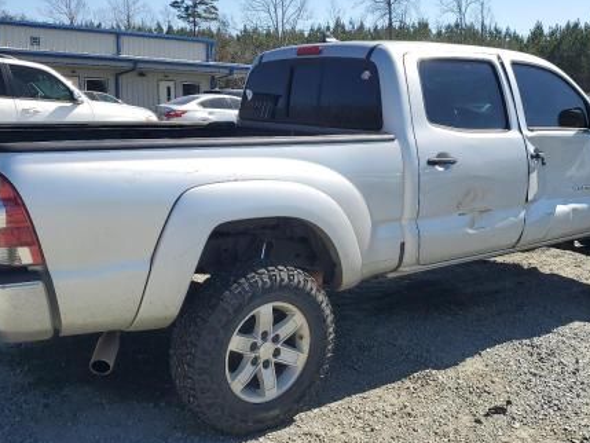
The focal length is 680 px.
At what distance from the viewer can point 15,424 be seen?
11.2 feet

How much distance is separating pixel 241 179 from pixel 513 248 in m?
2.33

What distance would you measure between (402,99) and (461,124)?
544 millimetres

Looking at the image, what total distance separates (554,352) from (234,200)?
8.59 ft

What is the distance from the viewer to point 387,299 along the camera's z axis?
5.55 meters

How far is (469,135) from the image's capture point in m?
4.21

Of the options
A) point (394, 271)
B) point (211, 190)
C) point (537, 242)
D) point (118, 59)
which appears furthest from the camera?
point (118, 59)

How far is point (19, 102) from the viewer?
10.0 meters

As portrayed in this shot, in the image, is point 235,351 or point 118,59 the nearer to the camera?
point 235,351

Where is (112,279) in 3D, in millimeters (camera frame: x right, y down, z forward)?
(-775, 248, 2901)

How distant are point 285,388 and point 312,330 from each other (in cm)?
32

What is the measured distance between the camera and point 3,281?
2729mm

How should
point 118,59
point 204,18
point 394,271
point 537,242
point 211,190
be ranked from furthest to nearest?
1. point 204,18
2. point 118,59
3. point 537,242
4. point 394,271
5. point 211,190

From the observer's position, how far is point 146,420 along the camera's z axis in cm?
348

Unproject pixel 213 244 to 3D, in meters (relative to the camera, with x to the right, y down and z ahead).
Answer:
(-0.41, 0.12, 3.46)

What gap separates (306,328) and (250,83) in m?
2.39

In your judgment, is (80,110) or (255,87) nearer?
(255,87)

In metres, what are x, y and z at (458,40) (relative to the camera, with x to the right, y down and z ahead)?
(14.22, -15.70, 58.41)

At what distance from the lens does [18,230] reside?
8.86 feet

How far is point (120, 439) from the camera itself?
3291 mm

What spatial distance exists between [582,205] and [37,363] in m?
3.95

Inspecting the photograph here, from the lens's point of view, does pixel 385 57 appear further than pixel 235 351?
Yes

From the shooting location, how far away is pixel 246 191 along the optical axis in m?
3.15
